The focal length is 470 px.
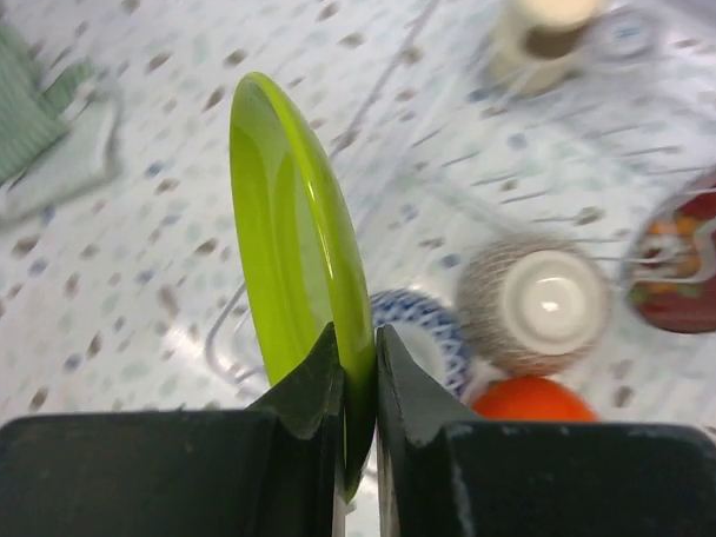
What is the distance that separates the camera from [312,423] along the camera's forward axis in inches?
2.80

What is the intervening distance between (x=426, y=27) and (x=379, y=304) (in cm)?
27.8

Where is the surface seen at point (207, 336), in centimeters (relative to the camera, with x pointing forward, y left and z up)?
(41.8, 13.5, -6.1)

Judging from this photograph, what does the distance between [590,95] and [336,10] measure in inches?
10.04

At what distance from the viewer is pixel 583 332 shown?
315 millimetres

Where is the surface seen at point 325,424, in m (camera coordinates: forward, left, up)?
(0.070, 0.005, -0.024)

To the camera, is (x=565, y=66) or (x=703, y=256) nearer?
(x=703, y=256)

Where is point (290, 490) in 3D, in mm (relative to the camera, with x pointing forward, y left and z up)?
(45, 7, -22)

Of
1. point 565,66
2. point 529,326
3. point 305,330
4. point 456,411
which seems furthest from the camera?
point 565,66

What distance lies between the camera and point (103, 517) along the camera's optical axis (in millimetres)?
30

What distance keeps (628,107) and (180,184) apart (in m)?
0.420

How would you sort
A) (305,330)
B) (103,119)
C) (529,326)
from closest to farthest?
(305,330), (529,326), (103,119)

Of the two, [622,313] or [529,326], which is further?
[622,313]

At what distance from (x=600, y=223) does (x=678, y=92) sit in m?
0.144

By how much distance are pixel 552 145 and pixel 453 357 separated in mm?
219

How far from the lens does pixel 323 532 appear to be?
0.064 meters

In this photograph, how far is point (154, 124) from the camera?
1.487 ft

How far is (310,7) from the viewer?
0.457 metres

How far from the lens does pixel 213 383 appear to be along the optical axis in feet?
1.351

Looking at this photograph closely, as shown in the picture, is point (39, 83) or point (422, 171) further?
point (39, 83)

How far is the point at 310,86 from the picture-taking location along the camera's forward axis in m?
0.445

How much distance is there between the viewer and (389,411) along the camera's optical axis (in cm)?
8.0

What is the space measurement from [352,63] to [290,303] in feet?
1.040
